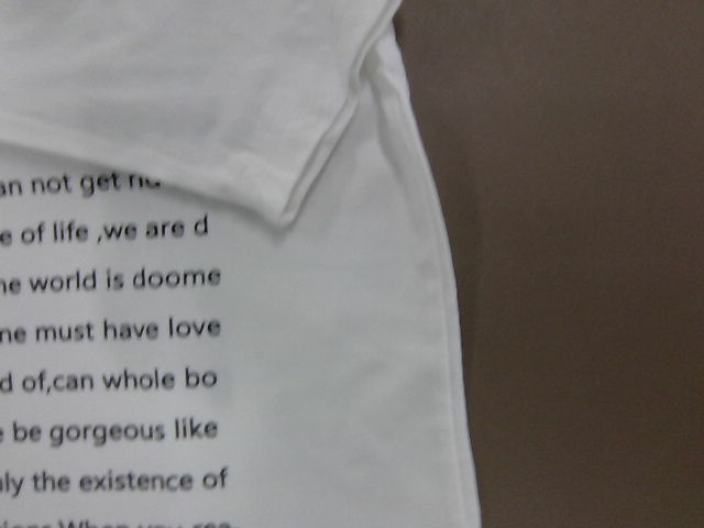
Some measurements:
Estimate the camera's range to the surface at (679, 125). No need to be exact.
Answer: Somewhere near 8 inches.
How far from the surface at (600, 121) is the surface at (101, 110)? No need to be exact.
Answer: Just about 9 inches.
How much is the distance from the surface at (679, 125) to the surface at (46, 465)? No need to be exact.
Answer: Straight line: 12 inches.
Estimate depth: the surface at (600, 121). No need to be exact.
Answer: Close to 9 inches.
Length of the straight line joining the surface at (286, 209) and the surface at (512, 200)? No need to be exact.
Answer: approx 4 inches
How far is the surface at (286, 209) from where the picture was taken? No need to be exact.
Answer: It's roughly 9 inches from the lens.
Report the depth value at the surface at (331, 293). No need to be exact.
Answer: The depth is 9 inches.
Could you estimate how far the surface at (101, 110) is from the camera? No need to be exact.
Answer: Estimated at 9 inches.
